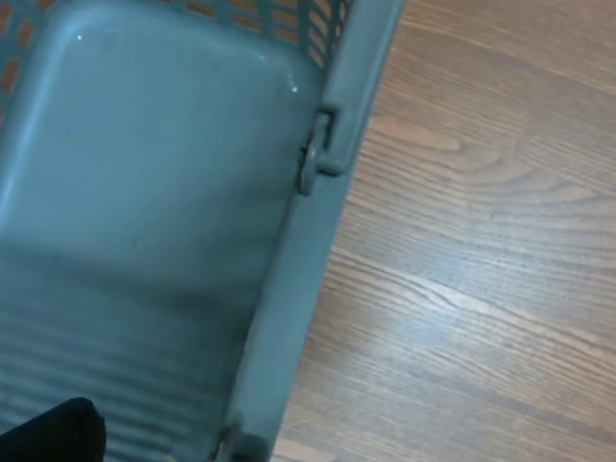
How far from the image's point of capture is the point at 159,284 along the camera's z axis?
417 millimetres

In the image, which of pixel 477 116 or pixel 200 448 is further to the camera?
pixel 477 116

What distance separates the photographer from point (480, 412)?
1.345 ft

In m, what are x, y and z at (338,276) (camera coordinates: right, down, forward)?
(0.026, 0.038, 0.429)

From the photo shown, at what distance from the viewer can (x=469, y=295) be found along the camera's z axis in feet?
1.376

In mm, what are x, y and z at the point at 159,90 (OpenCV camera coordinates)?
(-117, -112, 433)

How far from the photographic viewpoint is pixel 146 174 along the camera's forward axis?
42.6 cm

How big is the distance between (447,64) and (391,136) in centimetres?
8.2

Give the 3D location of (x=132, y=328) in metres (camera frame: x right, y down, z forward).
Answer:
(-0.134, 0.076, 0.415)

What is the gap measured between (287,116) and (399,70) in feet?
0.353

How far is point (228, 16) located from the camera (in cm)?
41.1

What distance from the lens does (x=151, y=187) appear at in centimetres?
42.5

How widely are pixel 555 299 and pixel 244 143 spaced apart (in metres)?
0.289

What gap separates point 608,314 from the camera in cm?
40.9

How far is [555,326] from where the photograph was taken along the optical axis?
41.2cm

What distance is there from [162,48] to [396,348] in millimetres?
310

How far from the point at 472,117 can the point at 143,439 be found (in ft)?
1.219

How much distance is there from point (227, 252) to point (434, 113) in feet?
0.687

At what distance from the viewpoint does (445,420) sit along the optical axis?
411 mm
